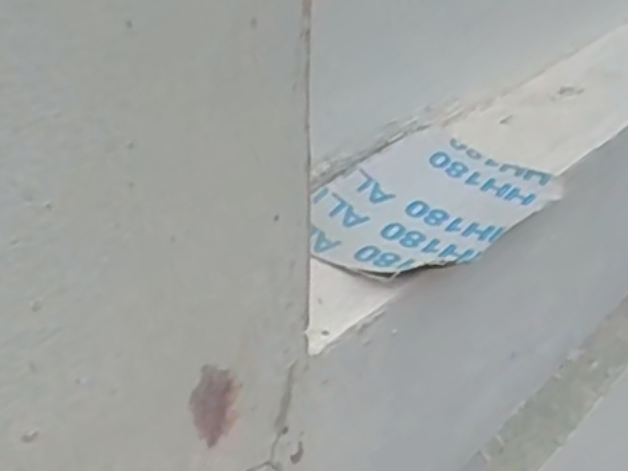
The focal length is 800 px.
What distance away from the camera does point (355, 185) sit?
0.314m

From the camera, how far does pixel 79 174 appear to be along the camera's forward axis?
0.519ft

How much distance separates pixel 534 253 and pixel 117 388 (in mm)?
228

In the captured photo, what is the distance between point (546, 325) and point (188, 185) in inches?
11.49

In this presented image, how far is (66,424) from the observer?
184mm

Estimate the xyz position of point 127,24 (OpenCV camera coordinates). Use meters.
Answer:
(-0.033, -0.038, 0.151)

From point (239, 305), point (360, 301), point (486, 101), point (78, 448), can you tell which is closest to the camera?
point (78, 448)

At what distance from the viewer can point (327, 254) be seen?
0.945ft

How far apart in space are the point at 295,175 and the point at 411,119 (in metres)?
0.147

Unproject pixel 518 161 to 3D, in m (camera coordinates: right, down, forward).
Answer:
(0.088, -0.031, 0.338)

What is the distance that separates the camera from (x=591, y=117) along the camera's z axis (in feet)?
1.217

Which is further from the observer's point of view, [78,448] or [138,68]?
[78,448]

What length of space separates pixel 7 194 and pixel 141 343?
0.055m

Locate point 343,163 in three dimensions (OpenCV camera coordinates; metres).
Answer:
(0.012, -0.028, 0.317)

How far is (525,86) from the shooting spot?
398 mm

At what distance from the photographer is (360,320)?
0.264 metres

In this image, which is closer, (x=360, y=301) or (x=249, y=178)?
(x=249, y=178)

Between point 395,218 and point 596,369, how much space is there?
27.53 inches

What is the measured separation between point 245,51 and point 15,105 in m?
0.052

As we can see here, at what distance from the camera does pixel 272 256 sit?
213 millimetres

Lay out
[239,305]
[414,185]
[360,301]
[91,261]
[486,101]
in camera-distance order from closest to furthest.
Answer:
1. [91,261]
2. [239,305]
3. [360,301]
4. [414,185]
5. [486,101]

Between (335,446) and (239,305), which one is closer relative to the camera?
(239,305)

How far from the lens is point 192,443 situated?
0.225 metres
